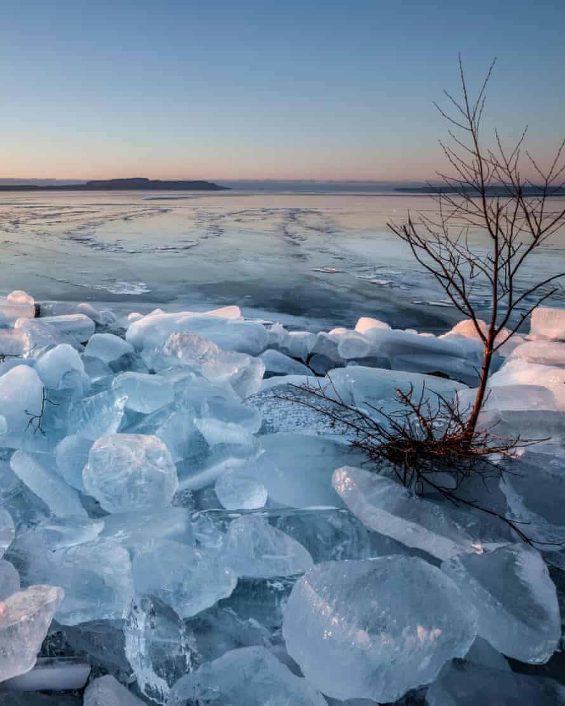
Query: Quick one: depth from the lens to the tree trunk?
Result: 2.67 metres
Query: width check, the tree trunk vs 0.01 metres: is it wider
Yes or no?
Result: yes
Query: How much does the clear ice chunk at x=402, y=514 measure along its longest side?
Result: 0.49 metres
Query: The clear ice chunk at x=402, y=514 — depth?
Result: 2.30 metres
